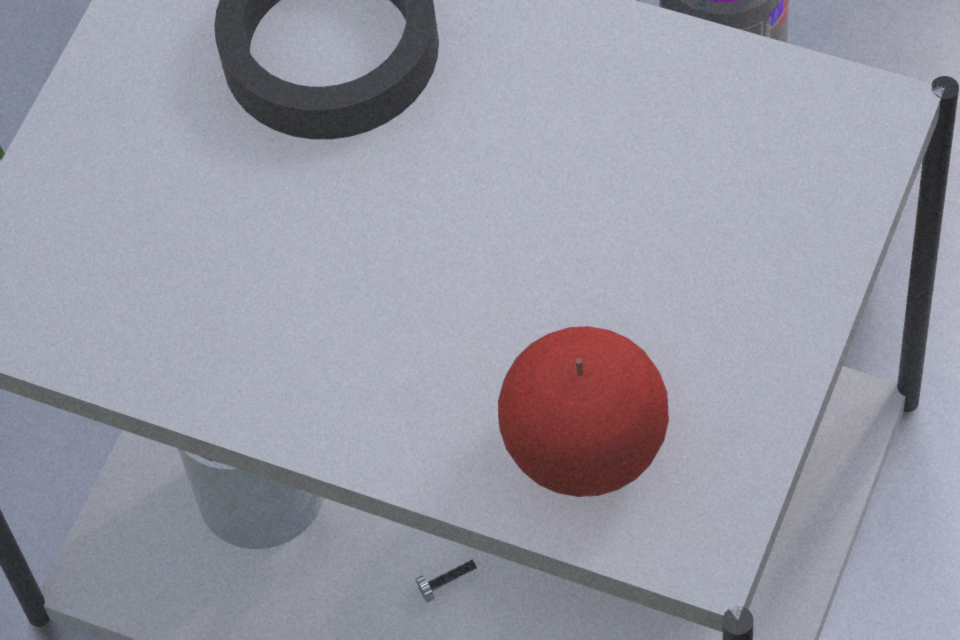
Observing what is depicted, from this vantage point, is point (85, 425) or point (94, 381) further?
point (85, 425)

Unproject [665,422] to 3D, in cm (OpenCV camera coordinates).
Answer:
(7.7, 4.2, 117.2)

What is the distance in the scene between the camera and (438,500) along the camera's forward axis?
3.951 feet

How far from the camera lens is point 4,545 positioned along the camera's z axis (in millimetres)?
1435

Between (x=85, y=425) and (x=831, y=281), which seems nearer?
(x=831, y=281)

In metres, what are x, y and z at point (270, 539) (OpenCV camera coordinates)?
(-0.111, 0.116, 1.507)

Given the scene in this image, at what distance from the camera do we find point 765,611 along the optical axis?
147.6cm

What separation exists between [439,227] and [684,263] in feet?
0.365

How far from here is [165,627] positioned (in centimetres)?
149.6

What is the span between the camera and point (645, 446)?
1.162 metres

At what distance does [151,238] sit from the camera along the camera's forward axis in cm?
128.1

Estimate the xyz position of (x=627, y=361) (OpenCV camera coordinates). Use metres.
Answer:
(0.060, 0.017, 1.162)

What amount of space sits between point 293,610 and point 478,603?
0.098 metres

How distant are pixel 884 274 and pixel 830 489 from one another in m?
0.148

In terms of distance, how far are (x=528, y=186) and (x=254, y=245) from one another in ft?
0.413

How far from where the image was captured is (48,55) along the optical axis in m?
1.710

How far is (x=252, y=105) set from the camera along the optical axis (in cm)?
129.9

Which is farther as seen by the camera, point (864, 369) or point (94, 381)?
point (864, 369)

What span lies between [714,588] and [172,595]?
1.384 ft

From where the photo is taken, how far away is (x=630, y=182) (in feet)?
4.190

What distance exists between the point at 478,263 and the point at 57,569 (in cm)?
37.6
